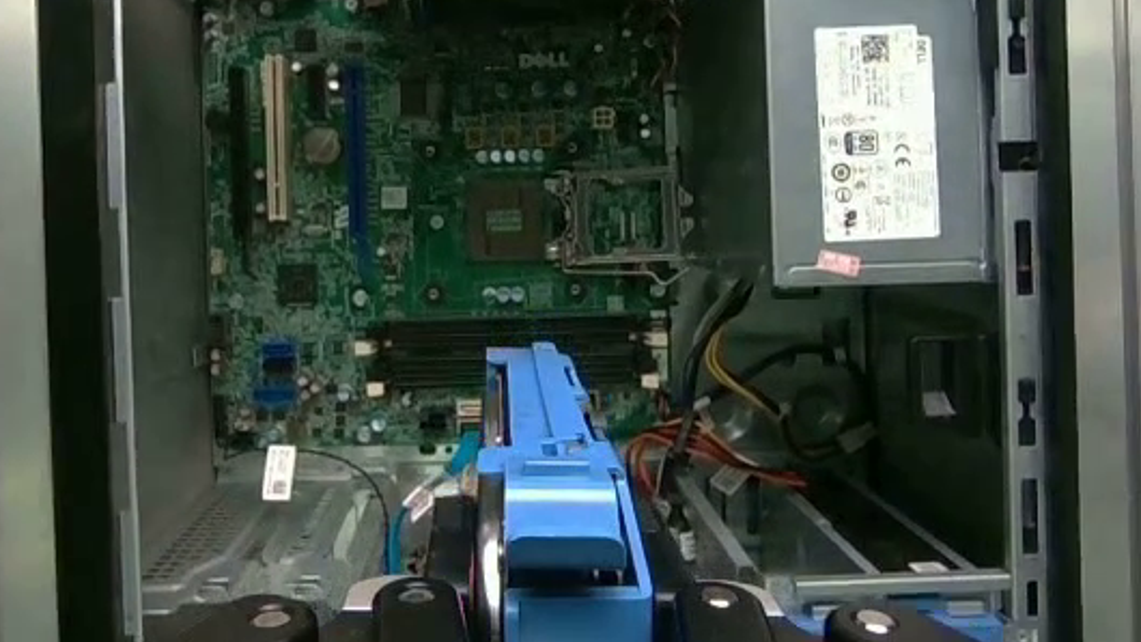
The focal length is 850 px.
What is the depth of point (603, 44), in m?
0.450
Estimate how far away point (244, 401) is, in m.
0.451
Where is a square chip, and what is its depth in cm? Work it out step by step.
Position in the image: (502, 207)
Endpoints: (504, 179), (504, 259)
Size in the image = 259 - 179 = 80 px
Actual size ≈ 4.2 cm
Distance = focal length · actual size / size in the image = 850 · 4.2 / 80 = 44.6 cm
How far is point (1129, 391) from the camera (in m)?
0.469
